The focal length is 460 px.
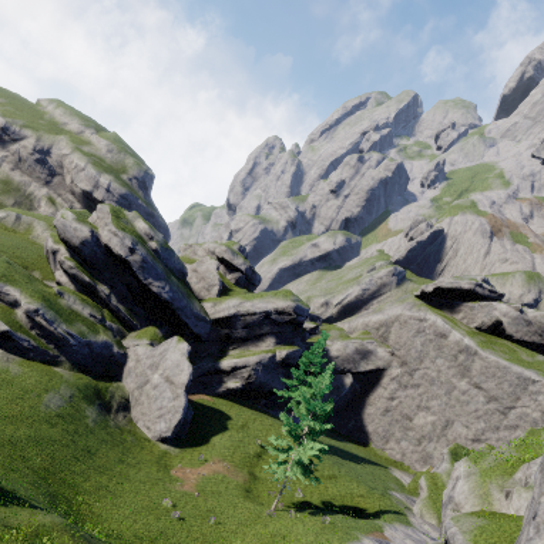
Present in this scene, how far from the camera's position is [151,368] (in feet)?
132

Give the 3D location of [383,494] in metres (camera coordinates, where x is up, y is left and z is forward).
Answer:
(-18.88, -9.34, 37.24)

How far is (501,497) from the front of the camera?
24200mm

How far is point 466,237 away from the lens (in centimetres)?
8247

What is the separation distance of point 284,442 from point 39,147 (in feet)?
188

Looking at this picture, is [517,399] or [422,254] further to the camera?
[422,254]

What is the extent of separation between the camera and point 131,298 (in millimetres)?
45710

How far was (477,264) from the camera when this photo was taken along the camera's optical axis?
7889 centimetres

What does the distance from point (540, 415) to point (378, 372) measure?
1832 cm

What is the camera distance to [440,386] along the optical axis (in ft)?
167

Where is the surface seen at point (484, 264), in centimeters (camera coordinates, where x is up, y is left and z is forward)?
(72, -3456, 7806)

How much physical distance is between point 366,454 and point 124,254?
33.9 m

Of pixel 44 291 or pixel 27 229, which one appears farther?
pixel 27 229

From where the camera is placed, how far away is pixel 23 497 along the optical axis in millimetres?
20426

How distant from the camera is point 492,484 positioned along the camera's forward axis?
2508cm

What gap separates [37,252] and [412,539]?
44756mm

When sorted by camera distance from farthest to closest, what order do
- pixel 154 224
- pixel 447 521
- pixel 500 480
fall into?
pixel 154 224 → pixel 500 480 → pixel 447 521

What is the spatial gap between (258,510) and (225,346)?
21562 millimetres

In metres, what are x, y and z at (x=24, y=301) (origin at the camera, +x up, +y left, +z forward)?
(-2.56, 20.82, 36.82)

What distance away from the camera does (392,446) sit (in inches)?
2063

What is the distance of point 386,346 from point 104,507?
40.0 meters

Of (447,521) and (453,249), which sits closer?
(447,521)

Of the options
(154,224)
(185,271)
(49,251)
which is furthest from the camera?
(154,224)
